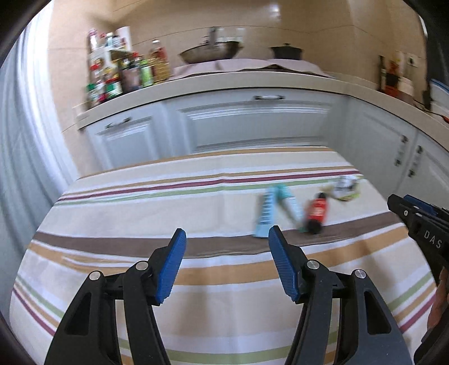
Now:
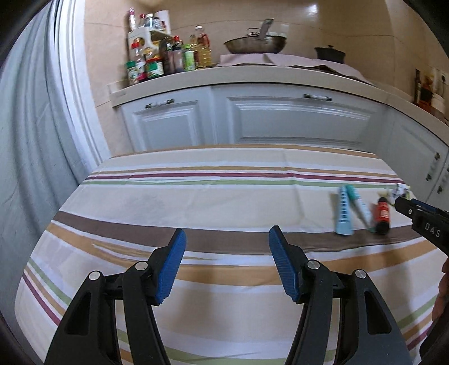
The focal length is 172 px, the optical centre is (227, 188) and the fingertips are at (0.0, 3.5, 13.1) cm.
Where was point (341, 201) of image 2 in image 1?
[264, 202]
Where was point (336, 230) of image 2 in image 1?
[255, 233]
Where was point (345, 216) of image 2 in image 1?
[268, 218]
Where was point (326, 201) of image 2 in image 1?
[251, 204]
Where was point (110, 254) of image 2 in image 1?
[81, 265]
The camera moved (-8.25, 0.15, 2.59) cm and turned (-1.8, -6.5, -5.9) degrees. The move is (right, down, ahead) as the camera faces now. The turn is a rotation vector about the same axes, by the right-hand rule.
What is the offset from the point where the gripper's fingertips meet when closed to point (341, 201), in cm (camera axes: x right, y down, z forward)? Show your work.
In image 1: (264, 202)
Lens distortion: too large to triangulate
Depth: about 20.3 cm
Right of the camera: about 16.0 cm
Down from the camera: about 1.8 cm
Offset = (right, down, depth) - fingertips = (16.0, 1.8, 20.3) - (0.0, 3.5, 13.1) = (16.0, -1.7, 7.2) cm
Between the fingers? no
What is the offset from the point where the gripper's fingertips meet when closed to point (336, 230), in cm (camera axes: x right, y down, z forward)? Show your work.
In image 1: (255, 233)
Lens distortion: too large to triangulate
Depth: about 17.5 cm
Right of the camera: about 13.4 cm
Down from the camera: about 5.2 cm
Offset = (right, down, depth) - fingertips = (13.4, 5.2, 17.5) - (0.0, 3.5, 13.1) = (13.4, 1.7, 4.4) cm
Between the fingers? no
